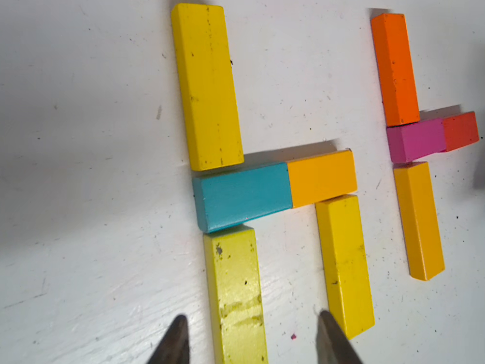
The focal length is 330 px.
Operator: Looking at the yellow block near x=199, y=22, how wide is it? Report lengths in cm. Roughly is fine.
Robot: 3 centimetres.
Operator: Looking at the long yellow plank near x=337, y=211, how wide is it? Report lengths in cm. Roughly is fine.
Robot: 3 centimetres.
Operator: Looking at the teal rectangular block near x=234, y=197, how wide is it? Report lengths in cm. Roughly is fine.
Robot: 3 centimetres.
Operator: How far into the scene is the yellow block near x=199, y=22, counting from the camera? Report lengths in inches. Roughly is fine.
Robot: 7 inches.
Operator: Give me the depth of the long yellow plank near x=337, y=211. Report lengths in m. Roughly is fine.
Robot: 0.23 metres.
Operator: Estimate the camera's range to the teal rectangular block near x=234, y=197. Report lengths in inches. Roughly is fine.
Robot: 8 inches.
